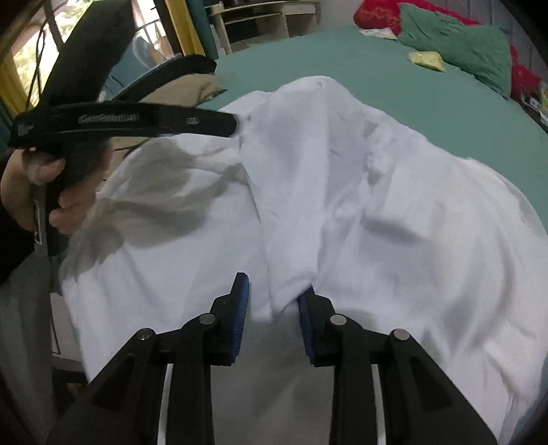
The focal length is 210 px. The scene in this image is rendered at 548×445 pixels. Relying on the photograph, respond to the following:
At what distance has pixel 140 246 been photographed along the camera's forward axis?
0.496 ft

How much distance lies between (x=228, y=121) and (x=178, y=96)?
24.1 centimetres

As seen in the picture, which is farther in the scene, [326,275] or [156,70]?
[156,70]

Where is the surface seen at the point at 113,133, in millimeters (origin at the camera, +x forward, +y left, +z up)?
(84, 89, 52)

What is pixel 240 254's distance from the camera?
0.448ft

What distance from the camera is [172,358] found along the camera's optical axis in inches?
2.44

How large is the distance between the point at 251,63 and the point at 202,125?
0.473 metres

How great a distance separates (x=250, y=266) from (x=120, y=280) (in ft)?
0.381

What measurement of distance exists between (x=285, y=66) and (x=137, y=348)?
0.508 m

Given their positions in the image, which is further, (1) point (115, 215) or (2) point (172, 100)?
(2) point (172, 100)

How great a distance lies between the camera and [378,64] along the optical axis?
33.4 cm

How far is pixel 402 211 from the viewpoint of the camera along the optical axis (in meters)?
0.123

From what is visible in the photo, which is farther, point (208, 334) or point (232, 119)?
point (232, 119)

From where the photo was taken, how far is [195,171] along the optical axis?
17.9 cm

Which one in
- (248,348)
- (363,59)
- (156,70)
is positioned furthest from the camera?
(363,59)

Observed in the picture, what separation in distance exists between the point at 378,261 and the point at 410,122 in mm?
203

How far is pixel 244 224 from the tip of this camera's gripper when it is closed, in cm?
4.6

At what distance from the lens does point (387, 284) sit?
110 millimetres

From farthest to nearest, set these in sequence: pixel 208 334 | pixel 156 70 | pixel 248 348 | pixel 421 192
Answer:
pixel 156 70 → pixel 421 192 → pixel 248 348 → pixel 208 334

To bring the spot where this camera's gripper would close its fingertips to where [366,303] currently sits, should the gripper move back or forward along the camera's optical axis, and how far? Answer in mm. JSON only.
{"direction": "back", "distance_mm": 22}

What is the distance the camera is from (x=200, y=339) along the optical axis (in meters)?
0.065

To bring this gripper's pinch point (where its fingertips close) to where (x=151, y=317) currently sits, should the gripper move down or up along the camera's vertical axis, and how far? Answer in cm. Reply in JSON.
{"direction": "down", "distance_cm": 2.8}

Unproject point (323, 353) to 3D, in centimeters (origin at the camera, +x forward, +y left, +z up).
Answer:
(6.5, -1.9, -4.6)

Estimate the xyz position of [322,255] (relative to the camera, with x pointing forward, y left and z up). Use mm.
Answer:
(123, -29, -17)

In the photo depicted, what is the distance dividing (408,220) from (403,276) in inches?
1.46

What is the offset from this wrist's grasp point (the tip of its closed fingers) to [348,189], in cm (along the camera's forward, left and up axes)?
(1.1, -5.2, 6.2)

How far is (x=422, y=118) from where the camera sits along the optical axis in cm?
20.3
